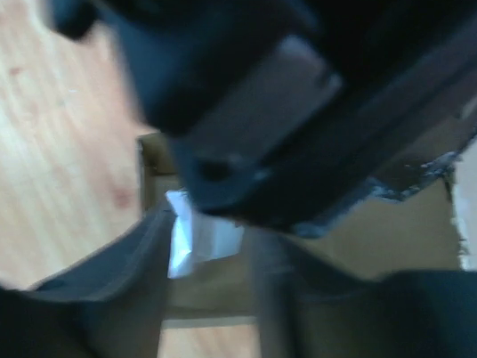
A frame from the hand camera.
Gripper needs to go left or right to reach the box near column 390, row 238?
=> right
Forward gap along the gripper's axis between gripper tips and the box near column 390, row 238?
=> Approximately 6.8 cm.
